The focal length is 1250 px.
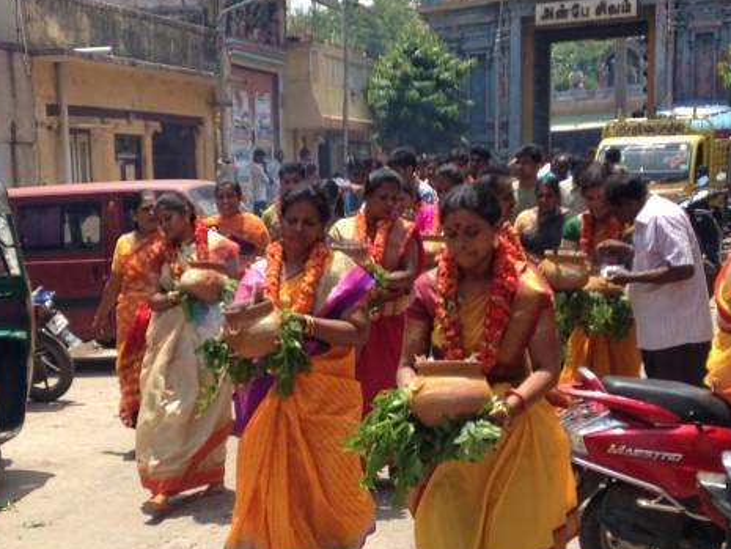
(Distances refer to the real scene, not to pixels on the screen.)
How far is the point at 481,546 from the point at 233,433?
11.6ft

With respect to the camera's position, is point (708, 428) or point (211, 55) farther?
point (211, 55)

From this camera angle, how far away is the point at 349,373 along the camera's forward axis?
5.32m

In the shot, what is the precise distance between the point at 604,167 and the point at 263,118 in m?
28.8

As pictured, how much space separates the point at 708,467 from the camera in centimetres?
506

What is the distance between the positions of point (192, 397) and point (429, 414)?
346 centimetres

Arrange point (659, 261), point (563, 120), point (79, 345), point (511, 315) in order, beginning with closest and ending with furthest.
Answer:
1. point (511, 315)
2. point (659, 261)
3. point (79, 345)
4. point (563, 120)

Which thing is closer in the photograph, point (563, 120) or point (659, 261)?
point (659, 261)

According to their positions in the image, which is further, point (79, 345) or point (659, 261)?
point (79, 345)

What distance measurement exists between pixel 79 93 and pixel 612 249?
54.5ft

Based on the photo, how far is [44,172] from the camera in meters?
21.0

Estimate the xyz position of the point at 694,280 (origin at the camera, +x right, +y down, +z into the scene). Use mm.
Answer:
(1677, 41, 6612)

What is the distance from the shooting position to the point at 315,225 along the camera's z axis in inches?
203

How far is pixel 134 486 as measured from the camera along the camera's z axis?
7.59 m

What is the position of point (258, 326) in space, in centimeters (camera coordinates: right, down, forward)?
(-43, 21, 500)

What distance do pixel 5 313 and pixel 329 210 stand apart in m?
3.65

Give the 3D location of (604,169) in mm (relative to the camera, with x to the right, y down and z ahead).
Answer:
(1372, -601, 7461)

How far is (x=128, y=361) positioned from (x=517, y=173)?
14.9 feet

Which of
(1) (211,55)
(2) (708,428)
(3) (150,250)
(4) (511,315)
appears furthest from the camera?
(1) (211,55)

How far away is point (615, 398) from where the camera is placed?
17.3ft

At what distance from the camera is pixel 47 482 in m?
7.77

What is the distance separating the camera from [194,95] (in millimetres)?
28055

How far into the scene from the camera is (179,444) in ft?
22.7
